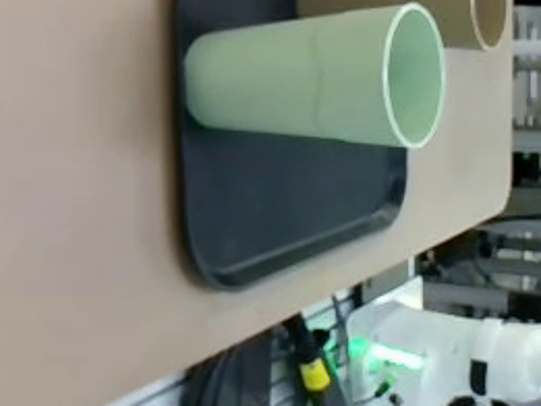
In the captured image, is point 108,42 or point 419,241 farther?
point 419,241

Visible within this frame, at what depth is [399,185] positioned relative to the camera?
0.78m

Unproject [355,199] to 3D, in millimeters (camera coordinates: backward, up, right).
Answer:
(-722, 3, 81)

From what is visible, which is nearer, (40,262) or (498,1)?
(40,262)

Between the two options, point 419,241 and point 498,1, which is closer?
point 498,1

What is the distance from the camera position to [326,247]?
0.66 metres

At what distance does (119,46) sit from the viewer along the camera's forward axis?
460 millimetres

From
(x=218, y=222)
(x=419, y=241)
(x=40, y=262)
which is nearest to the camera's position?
(x=40, y=262)

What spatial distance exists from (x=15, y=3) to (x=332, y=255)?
0.38 metres

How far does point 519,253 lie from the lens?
2580 mm

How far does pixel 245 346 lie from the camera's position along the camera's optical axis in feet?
2.61

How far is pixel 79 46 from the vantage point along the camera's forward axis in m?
0.44

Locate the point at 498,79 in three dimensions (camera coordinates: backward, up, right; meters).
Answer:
(-1.052, 0.182, 0.326)

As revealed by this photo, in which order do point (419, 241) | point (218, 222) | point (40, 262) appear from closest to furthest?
1. point (40, 262)
2. point (218, 222)
3. point (419, 241)

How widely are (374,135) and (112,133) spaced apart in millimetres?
161

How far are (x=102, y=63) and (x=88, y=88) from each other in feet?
0.06

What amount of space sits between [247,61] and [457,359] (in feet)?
2.15

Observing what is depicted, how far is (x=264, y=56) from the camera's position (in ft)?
1.51

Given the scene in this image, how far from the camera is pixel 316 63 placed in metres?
0.43

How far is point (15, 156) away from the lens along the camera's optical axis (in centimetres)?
40.3

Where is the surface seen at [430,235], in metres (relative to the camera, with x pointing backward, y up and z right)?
(-0.874, -0.037, 0.187)

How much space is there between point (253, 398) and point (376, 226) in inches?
9.59
